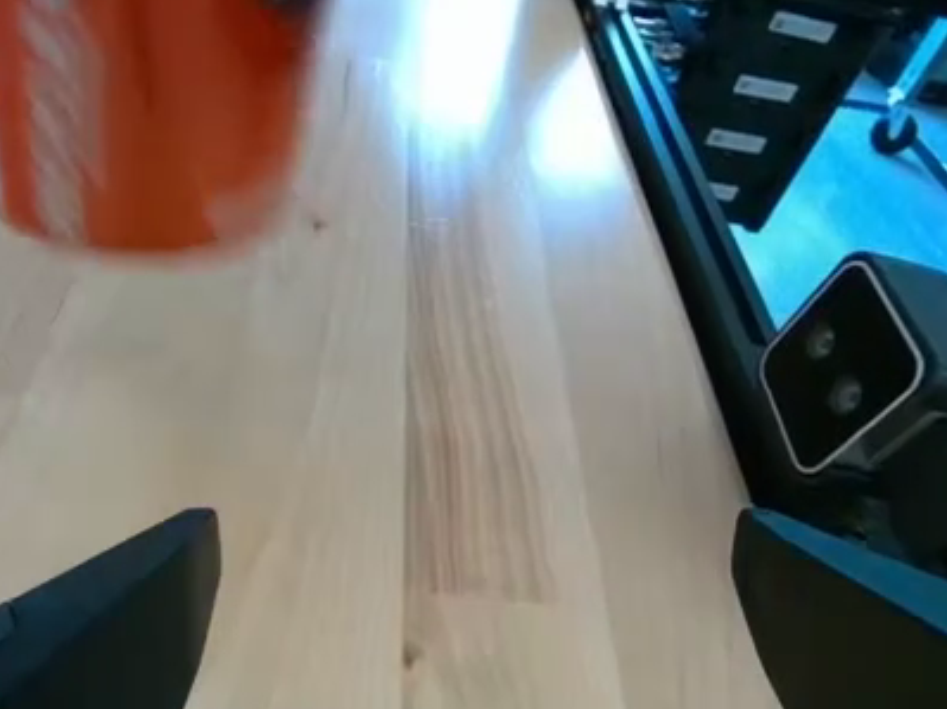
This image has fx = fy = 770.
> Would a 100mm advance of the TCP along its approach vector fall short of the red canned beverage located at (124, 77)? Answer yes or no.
no
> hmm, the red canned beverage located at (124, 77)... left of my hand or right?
left
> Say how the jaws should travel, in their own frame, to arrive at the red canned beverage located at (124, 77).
left 55mm, then up 63mm, then forward 39mm
